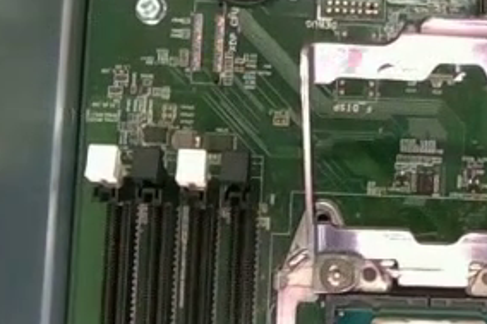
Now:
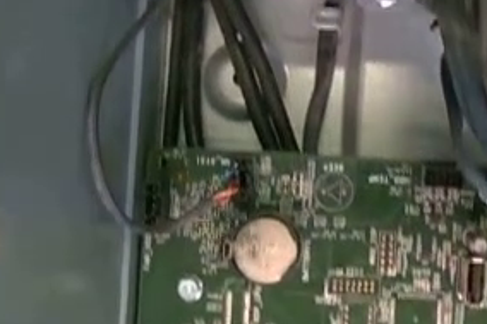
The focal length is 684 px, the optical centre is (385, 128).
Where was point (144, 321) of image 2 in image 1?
[94, 53]
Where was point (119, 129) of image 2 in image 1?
out of view
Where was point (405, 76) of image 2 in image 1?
out of view
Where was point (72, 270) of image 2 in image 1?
out of view
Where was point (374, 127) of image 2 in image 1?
out of view
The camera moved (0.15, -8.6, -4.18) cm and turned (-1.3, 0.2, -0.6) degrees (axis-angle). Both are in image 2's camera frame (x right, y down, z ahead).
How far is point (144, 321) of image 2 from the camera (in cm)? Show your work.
In image 1: (94, 53)
Lens distortion: small
With the camera's turn undone = (94, 53) rotated by (1.3, -0.2, 0.6) degrees = (91, 34)
Disparity in y = 34 - 321 = -287 px
Pixels from centre = 34 - 128 = -94 px
Depth = (focal length * move down - pixels from centre * move ahead) / disparity = (684 * (-8.6) - (-94) * (-4.18)) / (-287) = (-5882.4 - 392.92) / (-287) = -6275.32 / (-287) = 21.9 cm
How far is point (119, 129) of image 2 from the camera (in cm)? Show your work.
In image 1: out of view, so can't triangulate
Depth ≈ 19.7 cm
